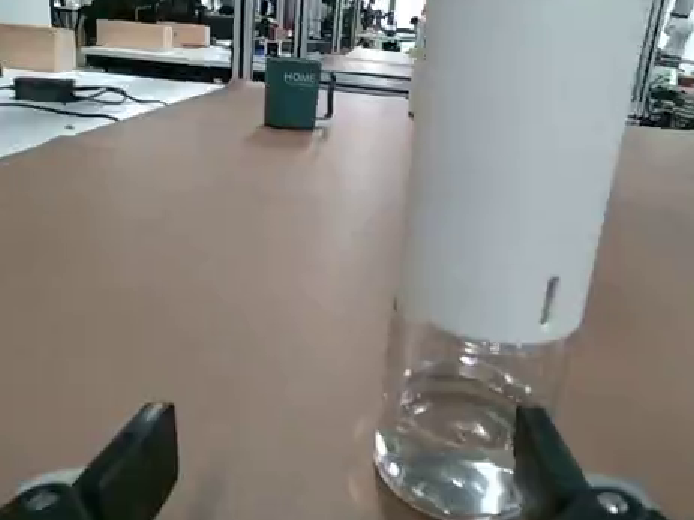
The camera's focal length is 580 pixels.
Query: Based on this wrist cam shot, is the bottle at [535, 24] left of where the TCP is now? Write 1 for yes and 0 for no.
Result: 0
